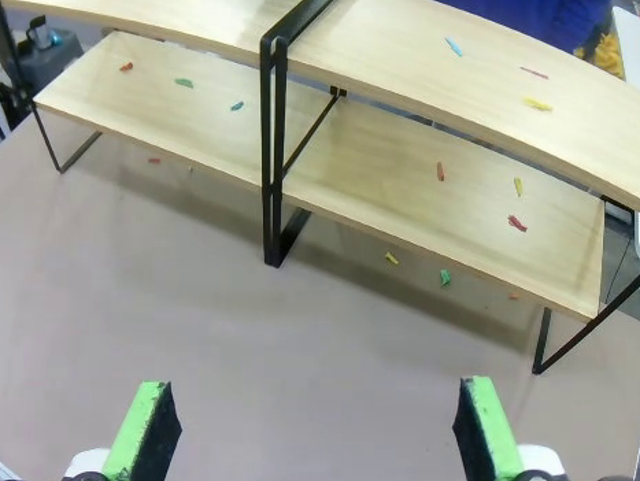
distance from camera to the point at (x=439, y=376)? It's 623 millimetres away.
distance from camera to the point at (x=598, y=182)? It's 375 millimetres away.
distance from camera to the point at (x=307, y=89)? It's 684 millimetres away.
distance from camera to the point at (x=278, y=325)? It's 645 millimetres away.
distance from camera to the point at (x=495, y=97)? It's 411 millimetres away.
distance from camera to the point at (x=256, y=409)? It's 579 millimetres away.
